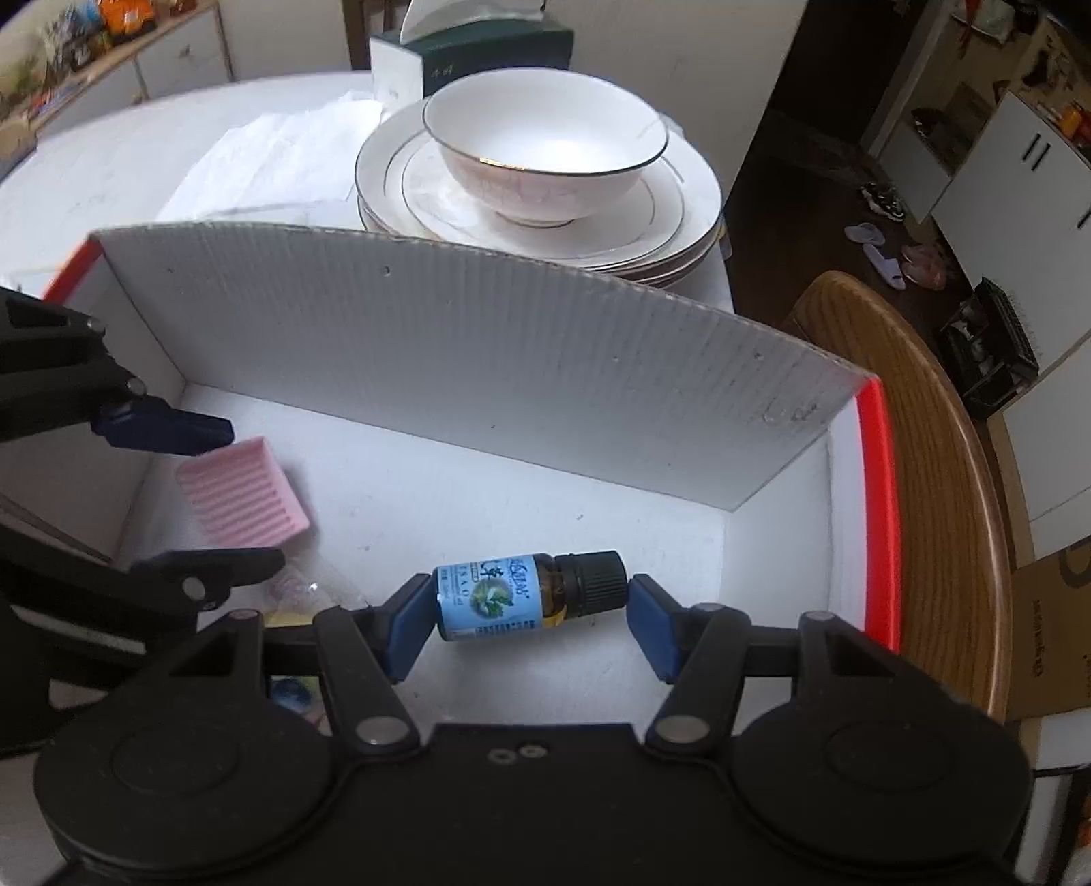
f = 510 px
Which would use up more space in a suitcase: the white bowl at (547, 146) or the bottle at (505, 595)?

the white bowl

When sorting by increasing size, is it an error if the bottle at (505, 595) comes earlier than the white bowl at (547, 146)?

no

